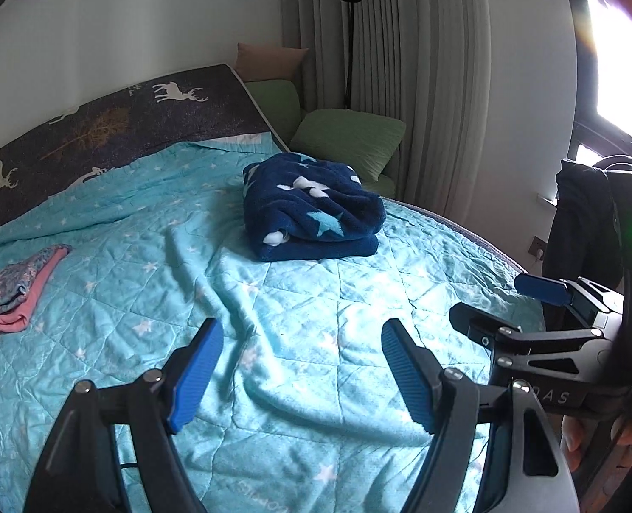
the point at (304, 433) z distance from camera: 18.1 cm
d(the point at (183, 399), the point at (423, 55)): 123.4 cm
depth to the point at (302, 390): 21.2 cm
